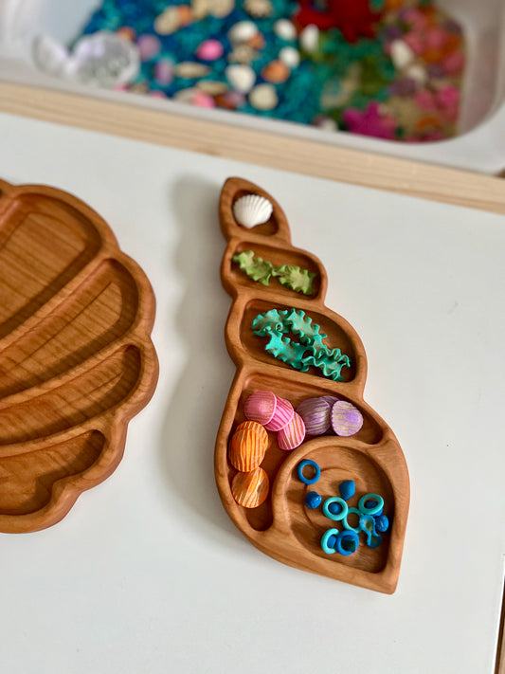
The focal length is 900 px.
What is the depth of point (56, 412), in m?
0.559
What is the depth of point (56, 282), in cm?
59.5
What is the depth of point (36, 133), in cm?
65.5
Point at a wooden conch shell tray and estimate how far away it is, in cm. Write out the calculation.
Pixel: (295, 386)
Edges: (238, 178), (349, 582)
Size in the image = √((349 − 238)² + (582 − 178)²) = 419 px
Actual size ≈ 25.4 cm
Depth = focal length × actual size / size in the image = 900 × 25.4 / 419 = 54.6 cm
